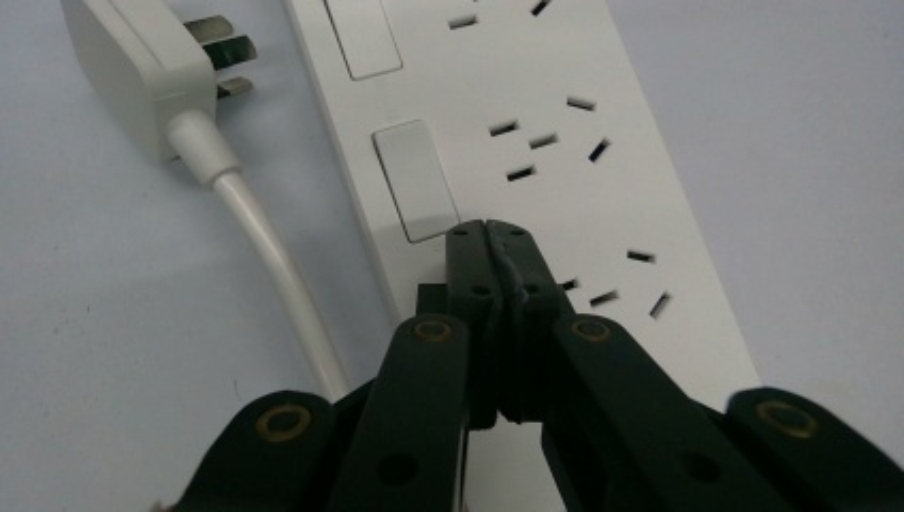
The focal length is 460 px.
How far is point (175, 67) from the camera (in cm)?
10.2
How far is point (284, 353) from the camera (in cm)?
12.8
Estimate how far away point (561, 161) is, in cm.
12.3
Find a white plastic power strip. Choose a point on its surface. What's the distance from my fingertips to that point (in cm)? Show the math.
Where the fingertips would meet: pixel (493, 264), depth ≈ 11.2 cm
White plastic power strip: pixel (487, 112), depth ≈ 12.2 cm
Ahead = object depth - fingertip depth = 12.2 - 11.2 = 1.0 cm
Right of the fingertips ≈ -0.1 cm
Down from the fingertips ≈ -4.0 cm
Distance = sqrt(ahead^2 + right^2 + down^2) = sqrt(1.0^2 + (-0.1)^2 + (-4.0)^2) = 4.1 cm
